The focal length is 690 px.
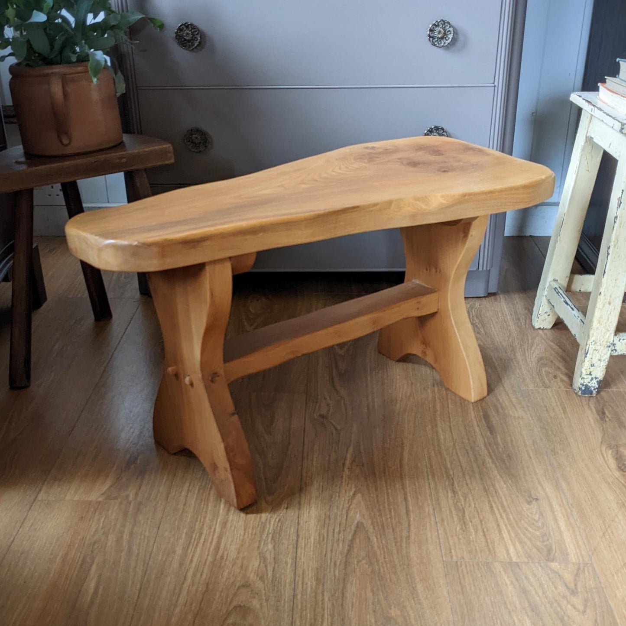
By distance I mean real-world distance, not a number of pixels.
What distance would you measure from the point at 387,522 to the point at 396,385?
1.40ft

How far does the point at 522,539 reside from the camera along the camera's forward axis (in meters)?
1.06

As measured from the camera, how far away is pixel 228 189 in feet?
3.70

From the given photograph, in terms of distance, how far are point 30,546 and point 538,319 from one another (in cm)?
124

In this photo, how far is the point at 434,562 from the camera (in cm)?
102

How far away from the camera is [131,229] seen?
3.15 feet

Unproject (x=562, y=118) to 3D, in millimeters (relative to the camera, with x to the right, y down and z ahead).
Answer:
(791, -617, 2178)

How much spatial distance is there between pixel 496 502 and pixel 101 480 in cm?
68

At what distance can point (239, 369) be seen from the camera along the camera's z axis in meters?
1.17

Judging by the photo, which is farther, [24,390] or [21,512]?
[24,390]

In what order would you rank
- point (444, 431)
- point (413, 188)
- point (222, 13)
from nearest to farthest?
point (413, 188) < point (444, 431) < point (222, 13)

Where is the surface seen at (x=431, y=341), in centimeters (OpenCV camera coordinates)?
(25, 6, 145)

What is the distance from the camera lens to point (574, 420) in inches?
53.3

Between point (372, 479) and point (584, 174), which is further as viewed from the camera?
point (584, 174)

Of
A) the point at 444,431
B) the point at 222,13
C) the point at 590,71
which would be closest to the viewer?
the point at 444,431

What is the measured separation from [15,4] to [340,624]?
120 cm

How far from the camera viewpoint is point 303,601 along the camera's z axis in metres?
0.96

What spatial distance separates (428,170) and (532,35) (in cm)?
113

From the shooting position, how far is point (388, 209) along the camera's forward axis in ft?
3.43

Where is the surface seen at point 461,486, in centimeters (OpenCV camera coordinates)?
(25, 30, 118)

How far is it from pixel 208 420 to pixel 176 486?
6.6 inches

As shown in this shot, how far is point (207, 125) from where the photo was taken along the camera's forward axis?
171cm

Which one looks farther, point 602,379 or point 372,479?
point 602,379
